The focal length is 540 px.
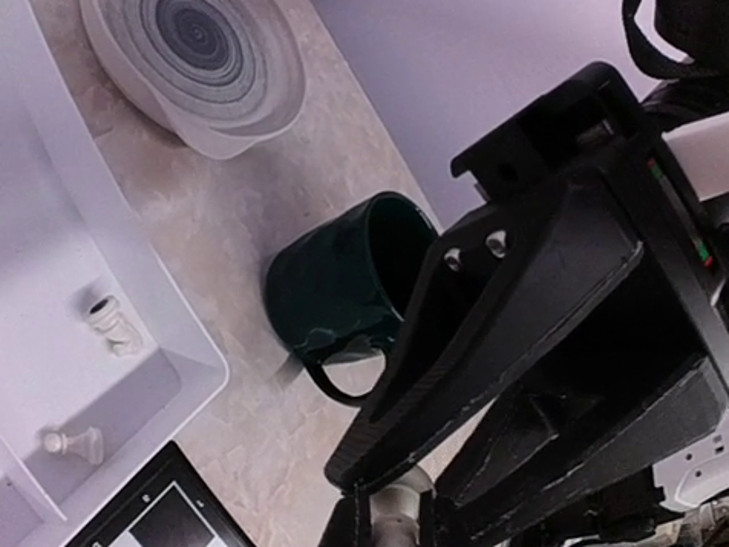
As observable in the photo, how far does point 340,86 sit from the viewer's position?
0.485 meters

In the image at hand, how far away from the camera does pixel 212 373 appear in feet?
0.790

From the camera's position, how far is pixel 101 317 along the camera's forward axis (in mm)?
222

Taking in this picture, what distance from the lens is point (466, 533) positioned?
0.077 meters

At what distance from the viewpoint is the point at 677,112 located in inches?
5.48

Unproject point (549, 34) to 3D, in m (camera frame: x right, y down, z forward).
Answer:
(0.188, -0.244, 0.495)

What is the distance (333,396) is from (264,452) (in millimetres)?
52

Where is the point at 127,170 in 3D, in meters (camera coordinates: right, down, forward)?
(-0.127, -0.054, 0.269)

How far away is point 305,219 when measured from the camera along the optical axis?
1.242 feet

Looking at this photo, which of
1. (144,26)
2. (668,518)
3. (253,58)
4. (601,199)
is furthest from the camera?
(668,518)

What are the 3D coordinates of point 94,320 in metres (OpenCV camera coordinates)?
(-0.121, 0.022, 0.221)

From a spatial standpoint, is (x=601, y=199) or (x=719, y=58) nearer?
(x=601, y=199)

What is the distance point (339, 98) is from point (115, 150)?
25.6cm

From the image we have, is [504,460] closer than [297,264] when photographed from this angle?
Yes

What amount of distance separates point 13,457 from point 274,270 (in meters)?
0.191

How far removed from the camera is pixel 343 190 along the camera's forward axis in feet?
1.414

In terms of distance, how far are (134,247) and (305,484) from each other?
16.4 cm

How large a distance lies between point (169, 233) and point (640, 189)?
0.243 m

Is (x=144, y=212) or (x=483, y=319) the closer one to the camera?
(x=483, y=319)

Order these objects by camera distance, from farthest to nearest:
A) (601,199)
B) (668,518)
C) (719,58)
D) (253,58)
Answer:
(668,518) → (253,58) → (719,58) → (601,199)

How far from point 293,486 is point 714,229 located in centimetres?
25.4

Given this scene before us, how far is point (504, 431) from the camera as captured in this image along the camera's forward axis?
0.405ft

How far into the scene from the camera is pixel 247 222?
13.06 inches
